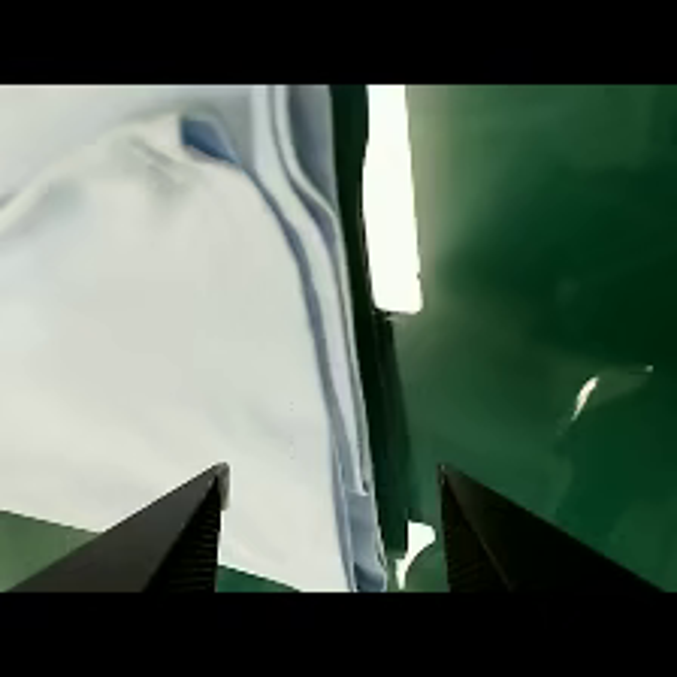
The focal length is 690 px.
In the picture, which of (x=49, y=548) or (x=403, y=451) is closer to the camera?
(x=403, y=451)

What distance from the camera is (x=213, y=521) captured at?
15.4 centimetres

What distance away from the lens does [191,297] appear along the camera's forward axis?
0.769 feet

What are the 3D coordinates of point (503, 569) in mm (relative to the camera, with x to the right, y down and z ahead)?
(36, 33, 118)

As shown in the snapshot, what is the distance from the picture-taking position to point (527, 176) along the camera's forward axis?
6.62 inches

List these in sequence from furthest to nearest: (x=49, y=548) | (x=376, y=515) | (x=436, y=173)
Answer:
(x=49, y=548), (x=376, y=515), (x=436, y=173)

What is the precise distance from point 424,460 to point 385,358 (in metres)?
0.038

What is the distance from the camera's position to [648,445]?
0.187 m

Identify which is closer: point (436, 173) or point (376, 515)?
point (436, 173)

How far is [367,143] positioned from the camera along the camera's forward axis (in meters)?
0.182

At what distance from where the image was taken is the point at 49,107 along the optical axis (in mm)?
224

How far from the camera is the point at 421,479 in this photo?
0.749 feet

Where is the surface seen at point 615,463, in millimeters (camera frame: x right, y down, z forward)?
(90, 25, 194)

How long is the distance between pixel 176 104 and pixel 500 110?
9.2cm

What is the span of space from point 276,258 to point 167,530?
0.106 meters

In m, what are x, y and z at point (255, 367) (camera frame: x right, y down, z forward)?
(-0.013, -0.003, 0.237)

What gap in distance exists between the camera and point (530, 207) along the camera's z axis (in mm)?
171

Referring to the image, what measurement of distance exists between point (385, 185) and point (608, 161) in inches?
2.13

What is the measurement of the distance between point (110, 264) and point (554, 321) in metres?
0.149

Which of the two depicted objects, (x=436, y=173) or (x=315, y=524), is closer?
(x=436, y=173)

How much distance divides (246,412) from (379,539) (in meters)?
0.067

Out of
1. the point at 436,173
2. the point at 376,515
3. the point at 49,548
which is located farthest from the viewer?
the point at 49,548

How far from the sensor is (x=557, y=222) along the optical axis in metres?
0.170
